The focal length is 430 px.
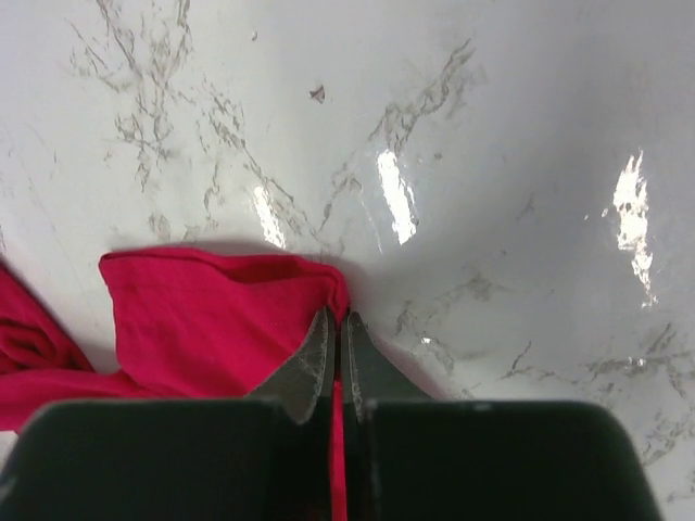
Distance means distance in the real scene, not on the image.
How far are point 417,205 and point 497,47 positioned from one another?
0.152 feet

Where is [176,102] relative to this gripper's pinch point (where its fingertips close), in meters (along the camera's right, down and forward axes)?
(-0.060, -0.079, 0.005)

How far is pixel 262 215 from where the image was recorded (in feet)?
0.51

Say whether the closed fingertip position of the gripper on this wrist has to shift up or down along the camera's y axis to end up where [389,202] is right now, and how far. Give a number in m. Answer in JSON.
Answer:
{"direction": "up", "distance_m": 0.039}

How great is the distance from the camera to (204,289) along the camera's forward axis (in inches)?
7.06

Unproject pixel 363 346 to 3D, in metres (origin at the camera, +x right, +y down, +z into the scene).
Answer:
(0.004, 0.022, 0.107)

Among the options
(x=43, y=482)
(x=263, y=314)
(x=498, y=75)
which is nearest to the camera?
(x=43, y=482)

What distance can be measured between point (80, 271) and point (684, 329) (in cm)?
25.4

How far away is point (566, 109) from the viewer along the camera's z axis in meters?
0.10

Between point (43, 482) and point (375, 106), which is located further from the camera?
point (375, 106)

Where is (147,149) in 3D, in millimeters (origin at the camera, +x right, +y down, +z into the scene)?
(-80, -45, 169)

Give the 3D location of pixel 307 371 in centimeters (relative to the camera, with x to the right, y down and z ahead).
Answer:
(-0.8, 2.4, 9.1)

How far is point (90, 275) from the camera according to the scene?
0.22 metres

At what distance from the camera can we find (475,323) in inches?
5.26

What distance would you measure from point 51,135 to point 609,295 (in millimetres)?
230

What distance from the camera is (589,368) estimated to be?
0.402 feet

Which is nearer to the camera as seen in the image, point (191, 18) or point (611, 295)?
point (611, 295)

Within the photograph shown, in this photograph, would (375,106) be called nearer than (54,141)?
Yes

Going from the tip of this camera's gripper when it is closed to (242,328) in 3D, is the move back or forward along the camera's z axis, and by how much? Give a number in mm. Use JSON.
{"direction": "forward", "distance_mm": 27}

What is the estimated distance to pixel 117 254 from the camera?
19.9cm

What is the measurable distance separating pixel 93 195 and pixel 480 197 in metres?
0.17

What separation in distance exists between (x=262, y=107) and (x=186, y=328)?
10.6cm

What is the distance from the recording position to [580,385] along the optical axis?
126 mm

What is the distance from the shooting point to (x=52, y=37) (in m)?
0.17

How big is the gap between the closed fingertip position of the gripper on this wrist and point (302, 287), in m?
0.02

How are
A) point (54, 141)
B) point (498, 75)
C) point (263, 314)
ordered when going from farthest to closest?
point (54, 141) → point (263, 314) → point (498, 75)
